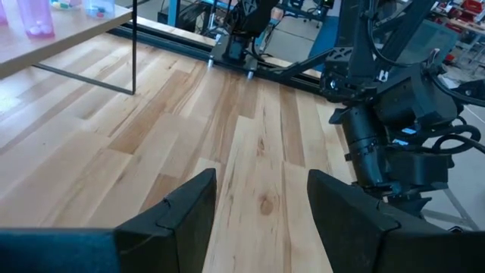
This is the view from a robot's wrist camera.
Vertically, in the gripper's view, how far is the pink bottle at column 34, row 27 from the jaws' center line (meters)?
About 0.076m up.
is the gripper right of the pink bottle at column 34, row 27
(Y/N)
Y.
Looking down the gripper's axis, how far ahead of the tips is the pink bottle at column 34, row 27 (meters)?
Roughly 0.157m.
